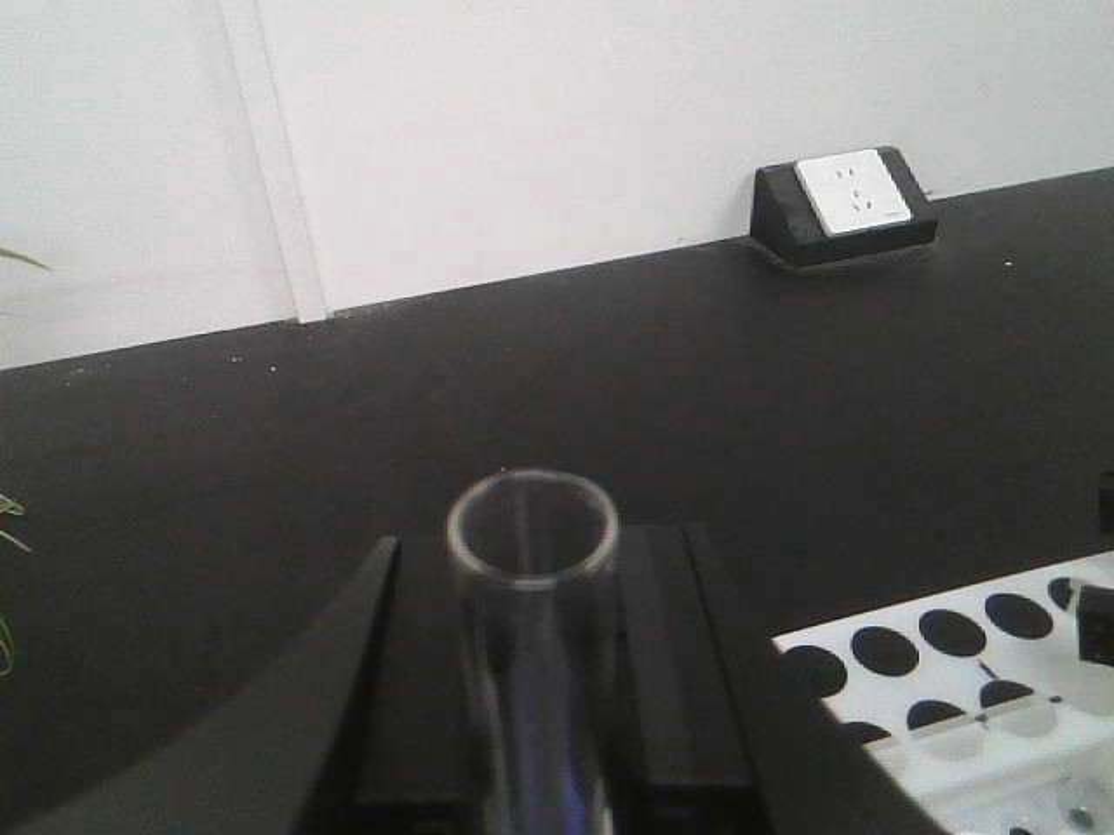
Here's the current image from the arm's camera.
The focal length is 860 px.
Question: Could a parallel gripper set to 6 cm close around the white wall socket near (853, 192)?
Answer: No.

